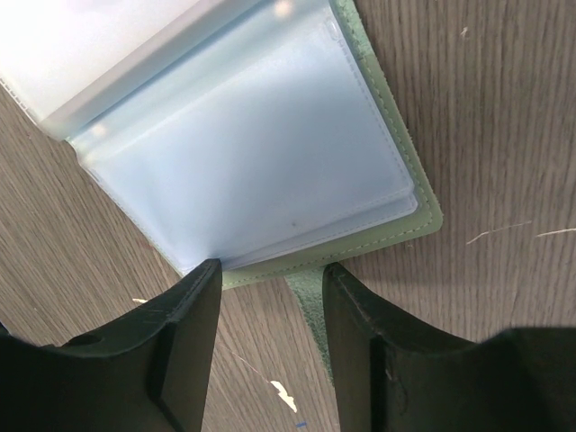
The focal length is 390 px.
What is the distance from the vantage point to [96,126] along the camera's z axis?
0.124m

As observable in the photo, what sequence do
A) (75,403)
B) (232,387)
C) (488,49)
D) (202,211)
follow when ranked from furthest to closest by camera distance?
1. (232,387)
2. (202,211)
3. (488,49)
4. (75,403)

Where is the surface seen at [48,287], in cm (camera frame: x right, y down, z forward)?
(-11.7, 3.5, 18.5)

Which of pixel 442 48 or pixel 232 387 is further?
pixel 232 387

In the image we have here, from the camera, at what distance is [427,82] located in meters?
0.109

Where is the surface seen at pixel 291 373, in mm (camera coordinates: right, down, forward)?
(1, 79, 192)

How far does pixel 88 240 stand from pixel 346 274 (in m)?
0.111

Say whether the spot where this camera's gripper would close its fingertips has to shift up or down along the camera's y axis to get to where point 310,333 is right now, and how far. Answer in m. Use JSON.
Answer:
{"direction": "down", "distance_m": 0.032}

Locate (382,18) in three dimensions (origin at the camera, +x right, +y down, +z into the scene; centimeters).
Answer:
(2.5, -5.2, 10.2)

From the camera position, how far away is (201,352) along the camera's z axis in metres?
0.108

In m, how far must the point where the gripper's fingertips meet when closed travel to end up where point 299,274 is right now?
0.012

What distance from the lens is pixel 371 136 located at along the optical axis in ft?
0.365

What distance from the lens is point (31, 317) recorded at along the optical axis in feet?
0.658

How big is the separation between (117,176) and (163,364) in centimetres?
8.2

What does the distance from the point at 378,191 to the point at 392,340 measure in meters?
0.058

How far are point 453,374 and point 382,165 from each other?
0.077 metres

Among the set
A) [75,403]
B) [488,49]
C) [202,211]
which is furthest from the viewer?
[202,211]

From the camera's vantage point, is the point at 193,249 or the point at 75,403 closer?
the point at 75,403

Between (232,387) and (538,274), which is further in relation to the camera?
(232,387)

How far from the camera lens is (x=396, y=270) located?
147 millimetres

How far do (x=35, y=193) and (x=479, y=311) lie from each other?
0.182 metres

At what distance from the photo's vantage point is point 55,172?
146 mm

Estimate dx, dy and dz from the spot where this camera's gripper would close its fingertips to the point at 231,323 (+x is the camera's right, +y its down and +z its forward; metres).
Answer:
(-0.019, 0.030, 0.029)

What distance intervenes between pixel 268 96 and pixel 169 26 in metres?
0.031

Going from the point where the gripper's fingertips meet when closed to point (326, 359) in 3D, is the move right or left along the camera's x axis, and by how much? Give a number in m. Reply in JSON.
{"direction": "right", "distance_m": 0.025}

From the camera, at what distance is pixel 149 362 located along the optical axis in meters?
0.065

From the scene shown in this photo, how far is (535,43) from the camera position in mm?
100
